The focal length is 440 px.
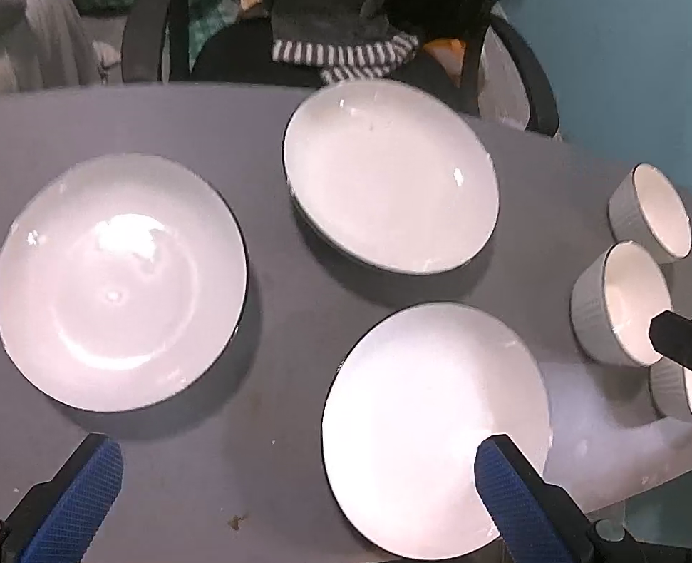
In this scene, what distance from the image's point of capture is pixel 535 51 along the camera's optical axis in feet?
2.648

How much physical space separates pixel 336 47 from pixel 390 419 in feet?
1.885

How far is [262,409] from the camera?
25.2cm

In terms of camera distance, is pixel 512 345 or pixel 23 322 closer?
pixel 23 322

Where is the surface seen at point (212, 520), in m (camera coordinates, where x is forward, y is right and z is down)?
(0.223, -0.078, 0.143)

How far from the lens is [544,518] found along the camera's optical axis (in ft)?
0.190

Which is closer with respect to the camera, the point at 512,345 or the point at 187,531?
the point at 187,531

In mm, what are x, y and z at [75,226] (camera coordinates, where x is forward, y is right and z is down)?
(255, -184, -42)

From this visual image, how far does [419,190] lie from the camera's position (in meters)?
0.319

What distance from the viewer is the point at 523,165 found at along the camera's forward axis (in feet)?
1.192

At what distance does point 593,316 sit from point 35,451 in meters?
0.414

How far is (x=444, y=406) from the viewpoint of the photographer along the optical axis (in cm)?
27.9

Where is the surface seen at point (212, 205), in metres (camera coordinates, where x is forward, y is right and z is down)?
(0.262, -0.084, -0.049)

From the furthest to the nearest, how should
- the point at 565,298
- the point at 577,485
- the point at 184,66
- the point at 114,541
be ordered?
1. the point at 184,66
2. the point at 565,298
3. the point at 577,485
4. the point at 114,541

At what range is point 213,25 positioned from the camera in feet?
3.623

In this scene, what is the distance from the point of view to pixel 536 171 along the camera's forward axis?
36.5 centimetres

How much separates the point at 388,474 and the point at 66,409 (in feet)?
0.691

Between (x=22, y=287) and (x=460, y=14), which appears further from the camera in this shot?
(x=460, y=14)

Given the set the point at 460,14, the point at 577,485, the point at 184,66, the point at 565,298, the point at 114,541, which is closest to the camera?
the point at 114,541

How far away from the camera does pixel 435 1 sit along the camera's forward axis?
785 mm

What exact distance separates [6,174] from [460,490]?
414 mm

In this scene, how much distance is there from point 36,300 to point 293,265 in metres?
0.177

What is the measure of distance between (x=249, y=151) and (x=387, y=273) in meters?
0.135
